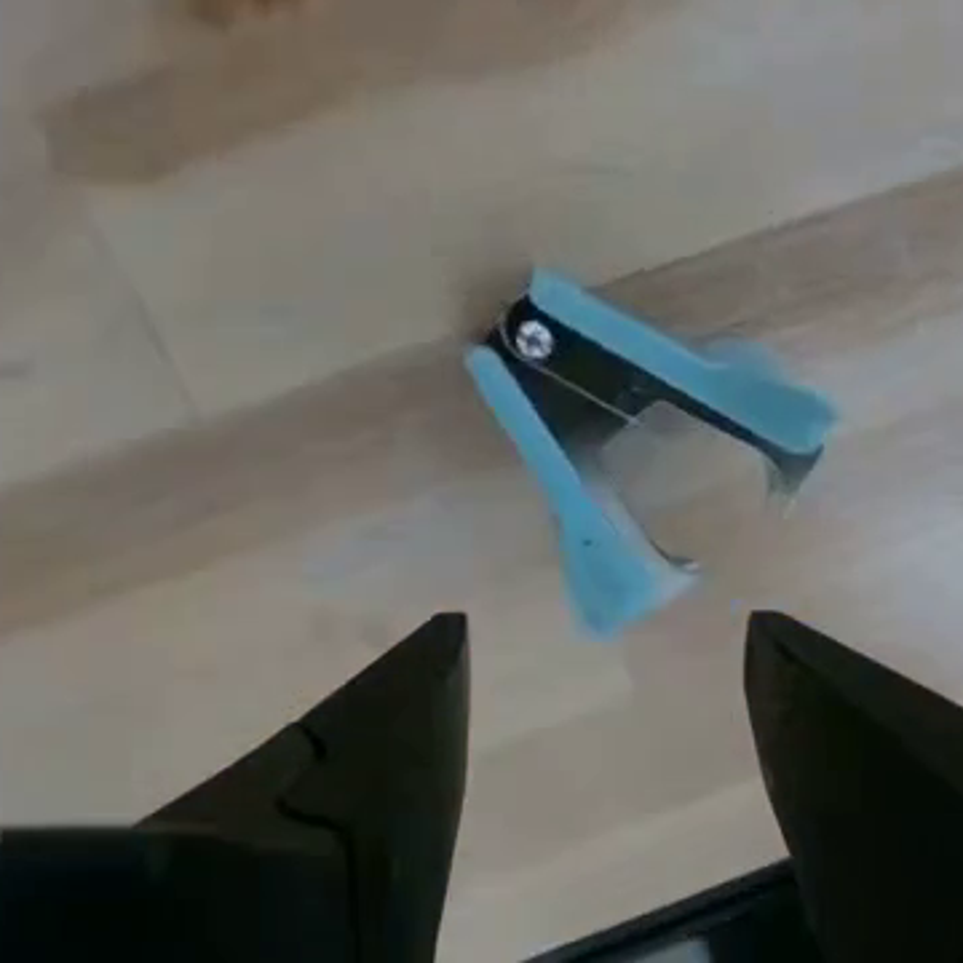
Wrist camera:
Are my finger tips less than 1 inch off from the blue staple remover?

no

